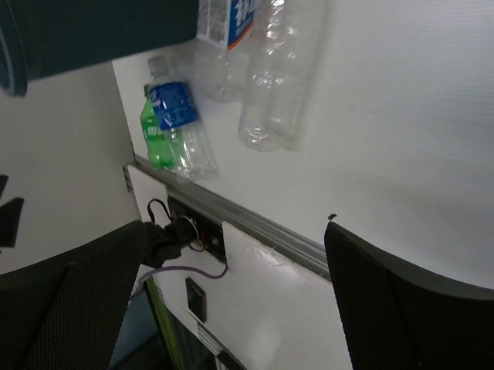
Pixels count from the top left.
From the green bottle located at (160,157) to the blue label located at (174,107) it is 13.4 centimetres.
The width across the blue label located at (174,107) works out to 6.1 centimetres.
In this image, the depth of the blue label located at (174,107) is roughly 47.4 centimetres.
